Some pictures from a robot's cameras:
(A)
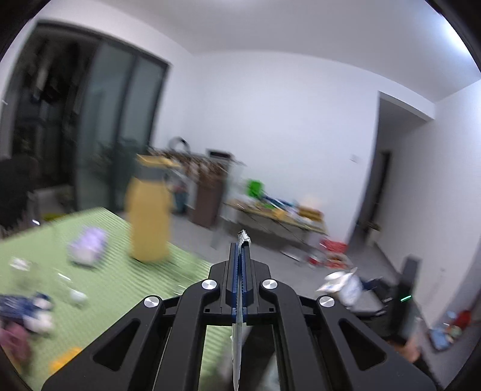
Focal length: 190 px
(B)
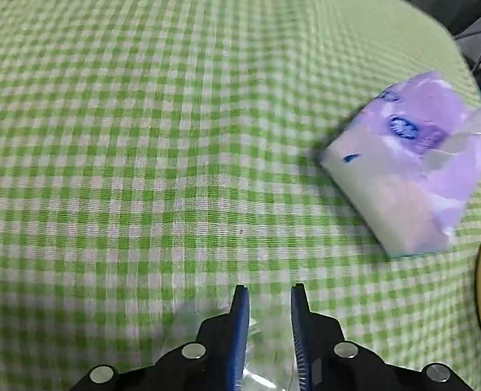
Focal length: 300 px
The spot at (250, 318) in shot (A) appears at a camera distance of 0.07 meters.
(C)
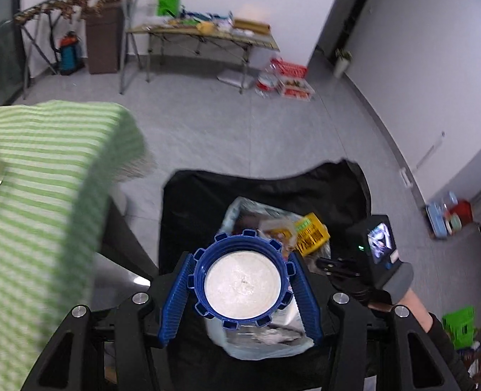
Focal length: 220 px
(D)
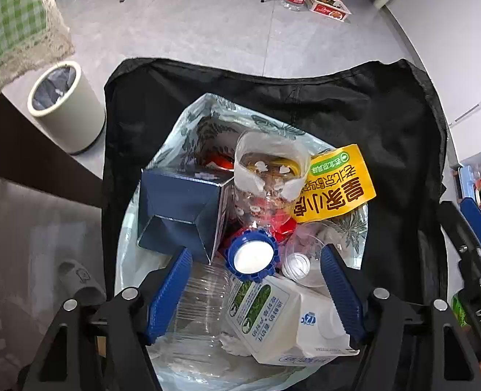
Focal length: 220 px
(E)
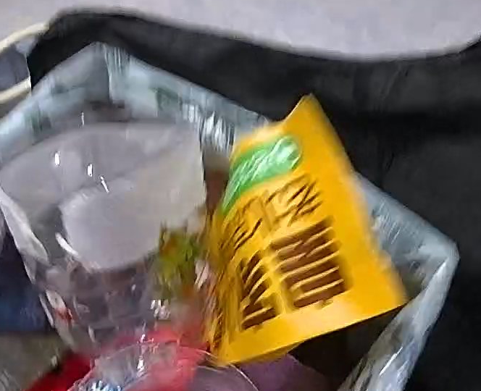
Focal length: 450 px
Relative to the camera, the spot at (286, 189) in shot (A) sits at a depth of 2.34 meters.
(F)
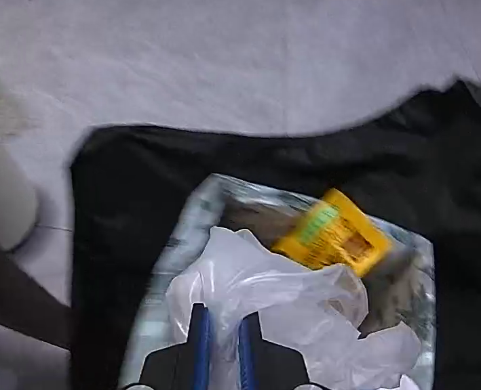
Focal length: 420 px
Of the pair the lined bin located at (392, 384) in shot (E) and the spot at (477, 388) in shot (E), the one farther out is the spot at (477, 388) in shot (E).
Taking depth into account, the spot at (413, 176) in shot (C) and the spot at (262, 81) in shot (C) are 1.60 meters apart.
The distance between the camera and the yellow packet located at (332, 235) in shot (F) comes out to 0.31 meters.
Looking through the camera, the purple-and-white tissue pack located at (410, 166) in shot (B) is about 0.16 meters away.
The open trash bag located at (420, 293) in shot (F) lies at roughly 0.30 meters from the camera.
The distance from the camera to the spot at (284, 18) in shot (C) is 1.47 meters.
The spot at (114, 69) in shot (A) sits 1.40 meters from the camera.
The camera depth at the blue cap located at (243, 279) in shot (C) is 0.11 meters.
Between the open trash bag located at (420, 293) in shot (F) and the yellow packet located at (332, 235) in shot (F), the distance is 0.09 meters.
